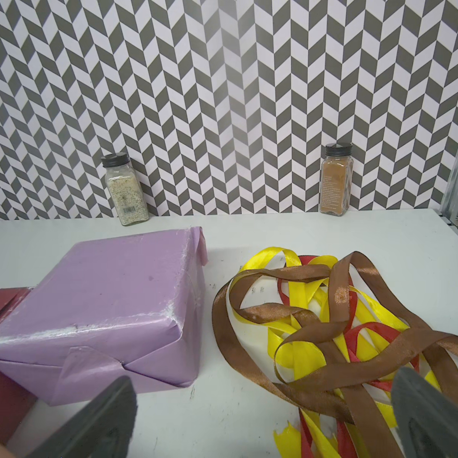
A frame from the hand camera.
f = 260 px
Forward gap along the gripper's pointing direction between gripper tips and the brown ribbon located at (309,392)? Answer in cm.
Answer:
6.2 cm
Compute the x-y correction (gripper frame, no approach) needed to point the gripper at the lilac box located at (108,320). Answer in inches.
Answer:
Left: 3.9 in; down: 1.6 in
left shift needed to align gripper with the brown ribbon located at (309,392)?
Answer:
No
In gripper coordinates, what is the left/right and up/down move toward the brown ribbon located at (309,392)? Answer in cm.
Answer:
Right: 4.4 cm; down: 9.4 cm
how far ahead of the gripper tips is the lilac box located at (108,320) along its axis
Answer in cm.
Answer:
7.3 cm
